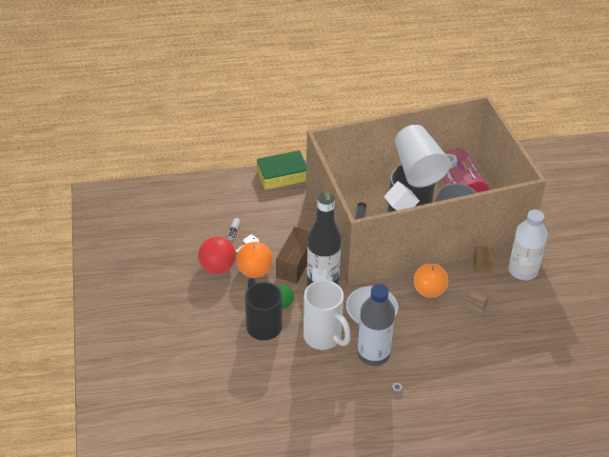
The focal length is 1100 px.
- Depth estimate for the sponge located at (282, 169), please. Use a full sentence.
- The camera is separated from the sponge located at (282, 169) by 2.24 m.
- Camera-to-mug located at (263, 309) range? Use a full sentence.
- The mug located at (263, 309) lies at roughly 1.92 m from the camera.
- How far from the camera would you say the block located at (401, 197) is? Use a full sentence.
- The distance between the lens and the block located at (401, 197) is 2.04 m.
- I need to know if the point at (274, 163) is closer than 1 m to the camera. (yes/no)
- no
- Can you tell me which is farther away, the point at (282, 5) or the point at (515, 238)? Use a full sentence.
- Depth comparison of the point at (282, 5) and the point at (515, 238): the farther is the point at (282, 5).
